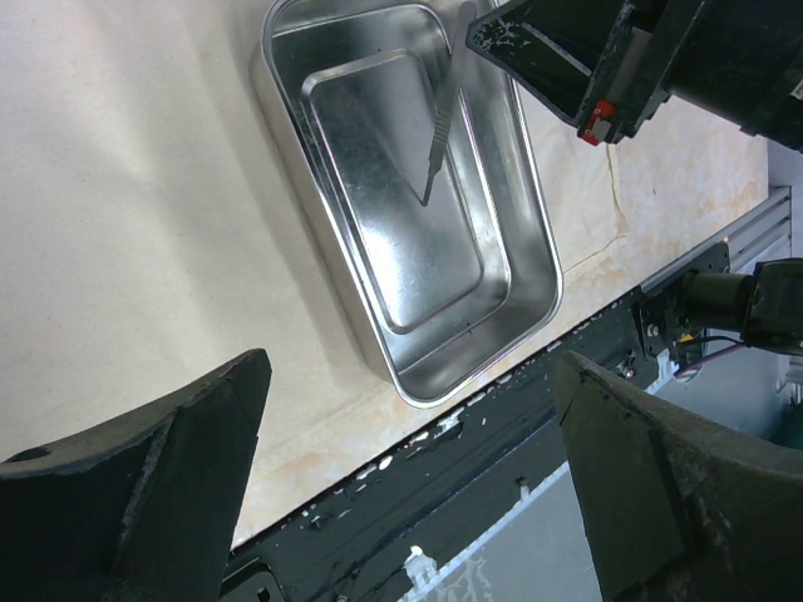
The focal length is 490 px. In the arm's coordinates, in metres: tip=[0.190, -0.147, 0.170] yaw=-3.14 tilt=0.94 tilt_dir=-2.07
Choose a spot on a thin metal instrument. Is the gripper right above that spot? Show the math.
Thin metal instrument: at (447, 97)
Going straight down, the gripper lands at: (263, 317)
Offset right in the image ≈ 0.122 m
Offset up in the image ≈ 0.141 m
Image right, in the arm's axes = (cos(yaw), sin(yaw)) = (cos(-3.14), sin(-3.14)) = (-1.000, -0.002)
Image up, in the arm's axes = (-sin(yaw), cos(yaw)) = (0.002, -1.000)
Move = offset right × image right + offset up × image up = 0.122 × (-1.000, -0.002) + 0.141 × (0.002, -1.000) = (-0.122, -0.141) m
Target = tip + move = (0.190, -0.147) + (-0.122, -0.141) = (0.068, -0.288) m
Distance to move = √((-0.122)² + (-0.141)²) = 0.186 m
Lined up (within 0.02 m)? 0.186 ≥ 0.02, so no
